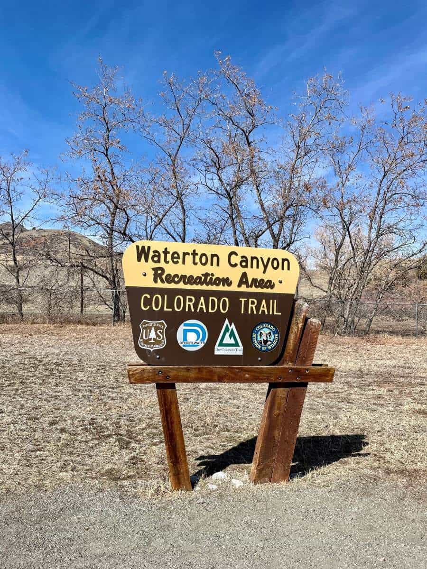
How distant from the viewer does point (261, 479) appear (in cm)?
414

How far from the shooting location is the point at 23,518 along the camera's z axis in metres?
3.45

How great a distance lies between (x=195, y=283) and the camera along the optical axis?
3861 millimetres

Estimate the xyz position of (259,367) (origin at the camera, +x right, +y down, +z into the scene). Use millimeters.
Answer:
(382, 691, 3971)

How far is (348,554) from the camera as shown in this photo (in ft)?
9.91

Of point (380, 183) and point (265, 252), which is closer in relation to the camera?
point (265, 252)

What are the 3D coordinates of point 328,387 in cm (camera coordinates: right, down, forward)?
(217, 195, 899)

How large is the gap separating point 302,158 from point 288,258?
16034 millimetres

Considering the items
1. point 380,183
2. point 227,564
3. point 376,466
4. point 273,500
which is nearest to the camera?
point 227,564

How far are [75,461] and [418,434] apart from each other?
158 inches

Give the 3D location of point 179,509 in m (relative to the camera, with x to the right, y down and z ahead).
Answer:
(-0.26, 1.72, 3.65)

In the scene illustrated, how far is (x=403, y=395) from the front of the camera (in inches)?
324

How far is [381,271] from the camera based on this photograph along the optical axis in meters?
20.0

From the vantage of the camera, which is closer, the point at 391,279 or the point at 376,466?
the point at 376,466

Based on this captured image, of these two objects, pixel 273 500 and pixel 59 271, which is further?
pixel 59 271

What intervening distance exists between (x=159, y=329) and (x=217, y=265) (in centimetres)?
70

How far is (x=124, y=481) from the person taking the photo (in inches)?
166

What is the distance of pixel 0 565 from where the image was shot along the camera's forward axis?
2844 millimetres

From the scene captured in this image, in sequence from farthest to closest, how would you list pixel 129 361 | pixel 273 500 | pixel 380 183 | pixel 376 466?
pixel 380 183, pixel 129 361, pixel 376 466, pixel 273 500

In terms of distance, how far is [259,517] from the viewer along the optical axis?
3.52 meters

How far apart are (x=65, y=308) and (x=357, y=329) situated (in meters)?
11.7

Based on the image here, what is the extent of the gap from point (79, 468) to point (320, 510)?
2270mm

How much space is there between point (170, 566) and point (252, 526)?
733 millimetres
